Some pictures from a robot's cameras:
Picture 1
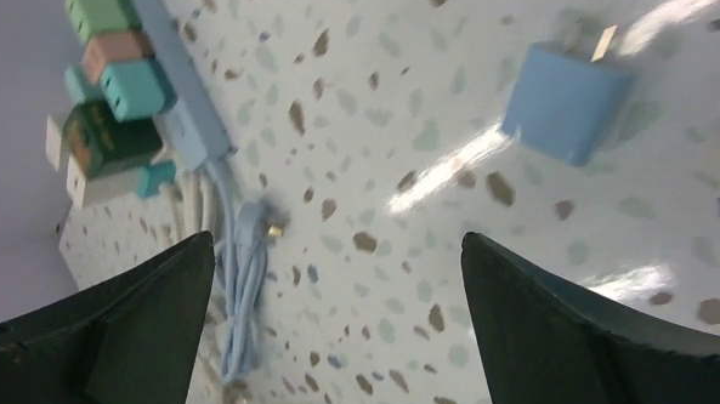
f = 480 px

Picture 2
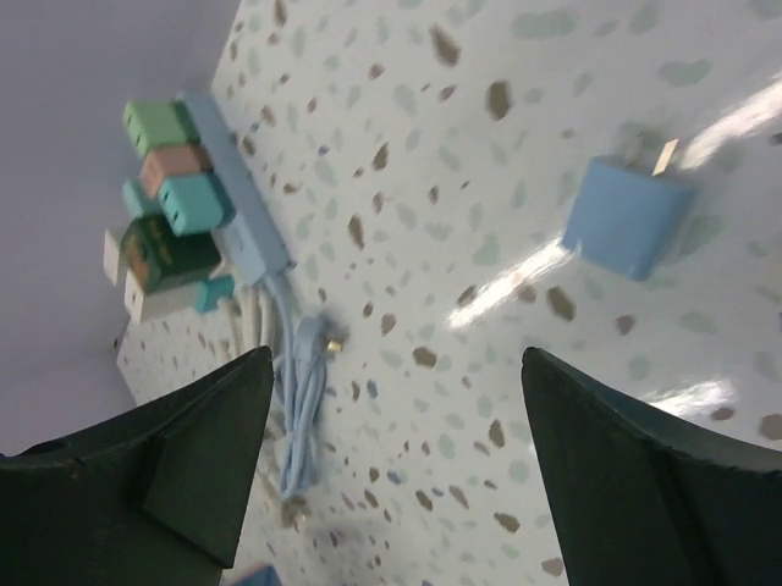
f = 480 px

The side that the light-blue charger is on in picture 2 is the right.
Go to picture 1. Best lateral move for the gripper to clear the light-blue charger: left.
